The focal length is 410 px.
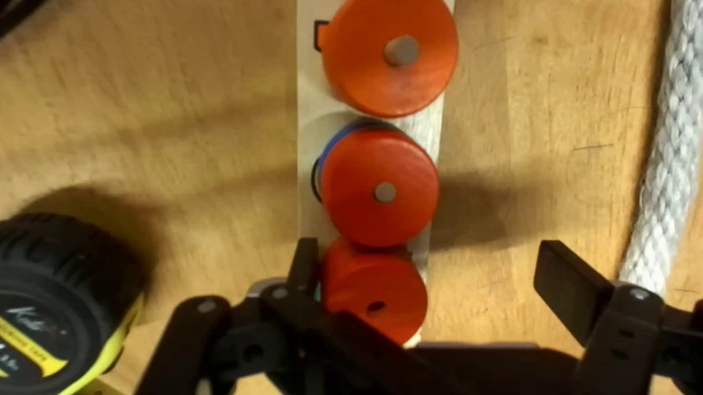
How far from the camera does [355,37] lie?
114mm

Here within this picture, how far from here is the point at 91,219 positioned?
156 millimetres

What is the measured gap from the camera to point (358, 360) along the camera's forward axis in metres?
0.082

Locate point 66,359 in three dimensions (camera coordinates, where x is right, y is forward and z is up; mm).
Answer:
(-94, 136, -54)

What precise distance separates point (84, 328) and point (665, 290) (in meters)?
0.255

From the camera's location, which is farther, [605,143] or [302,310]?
[605,143]

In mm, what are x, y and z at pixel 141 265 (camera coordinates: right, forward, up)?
(-84, 164, -27)

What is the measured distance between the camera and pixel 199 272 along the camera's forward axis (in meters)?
0.169

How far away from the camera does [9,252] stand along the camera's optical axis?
0.417 feet

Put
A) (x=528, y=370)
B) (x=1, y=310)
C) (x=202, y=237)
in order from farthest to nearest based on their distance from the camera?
(x=202, y=237)
(x=1, y=310)
(x=528, y=370)

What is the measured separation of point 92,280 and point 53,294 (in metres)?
0.011

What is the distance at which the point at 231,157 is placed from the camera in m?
0.155

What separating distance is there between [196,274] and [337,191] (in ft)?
0.261

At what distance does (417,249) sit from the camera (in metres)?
0.164

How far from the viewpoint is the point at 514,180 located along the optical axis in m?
0.174

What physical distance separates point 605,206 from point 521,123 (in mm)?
60

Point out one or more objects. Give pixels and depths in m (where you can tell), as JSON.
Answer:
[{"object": "wooden rack", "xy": [312, 131], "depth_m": 0.148}, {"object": "red-orange disc", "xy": [374, 214], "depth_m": 0.132}, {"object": "table", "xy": [162, 119], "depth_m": 0.148}, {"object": "tape measure", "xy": [45, 308], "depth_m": 0.129}, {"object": "white rope", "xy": [674, 136]}, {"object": "orange disc", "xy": [379, 81], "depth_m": 0.118}]

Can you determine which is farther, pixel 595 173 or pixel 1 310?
pixel 595 173
